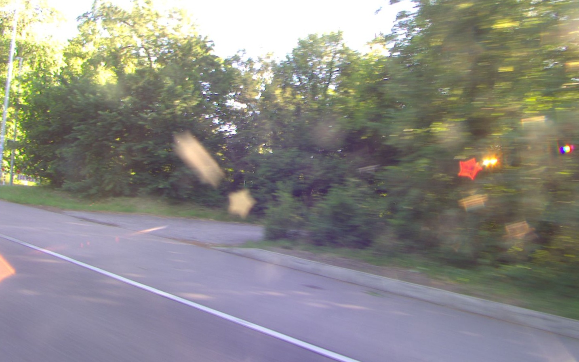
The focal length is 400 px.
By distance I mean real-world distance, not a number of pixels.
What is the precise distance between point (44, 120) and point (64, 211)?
11638 mm

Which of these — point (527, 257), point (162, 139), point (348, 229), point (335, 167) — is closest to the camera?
point (527, 257)

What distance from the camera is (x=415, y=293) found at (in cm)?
850

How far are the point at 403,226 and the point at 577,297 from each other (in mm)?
4681

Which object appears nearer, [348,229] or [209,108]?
[348,229]

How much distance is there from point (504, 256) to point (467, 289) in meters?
2.47

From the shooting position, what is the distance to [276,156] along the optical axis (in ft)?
64.6

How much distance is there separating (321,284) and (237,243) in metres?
5.07

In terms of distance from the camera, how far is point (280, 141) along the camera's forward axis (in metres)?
26.6

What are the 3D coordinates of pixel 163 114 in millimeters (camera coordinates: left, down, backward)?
(6376, -3212, -20281)

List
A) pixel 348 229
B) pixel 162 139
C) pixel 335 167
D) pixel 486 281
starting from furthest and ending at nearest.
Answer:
pixel 162 139 > pixel 335 167 > pixel 348 229 > pixel 486 281

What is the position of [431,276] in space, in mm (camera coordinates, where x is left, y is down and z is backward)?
(-3325, 2168, -9254)

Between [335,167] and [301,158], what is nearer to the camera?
[335,167]

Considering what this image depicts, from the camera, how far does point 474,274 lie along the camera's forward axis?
31.7 feet

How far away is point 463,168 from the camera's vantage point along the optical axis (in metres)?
12.7

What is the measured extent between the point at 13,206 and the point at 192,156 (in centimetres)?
874

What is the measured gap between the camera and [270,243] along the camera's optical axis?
1183 centimetres

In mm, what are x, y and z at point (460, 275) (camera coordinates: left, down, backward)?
(-4127, 2210, -9566)

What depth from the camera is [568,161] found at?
27.4ft

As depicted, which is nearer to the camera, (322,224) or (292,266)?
(292,266)

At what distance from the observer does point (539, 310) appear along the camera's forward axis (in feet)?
24.6

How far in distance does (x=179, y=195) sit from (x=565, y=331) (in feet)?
58.7

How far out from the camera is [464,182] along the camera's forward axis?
40.5 feet
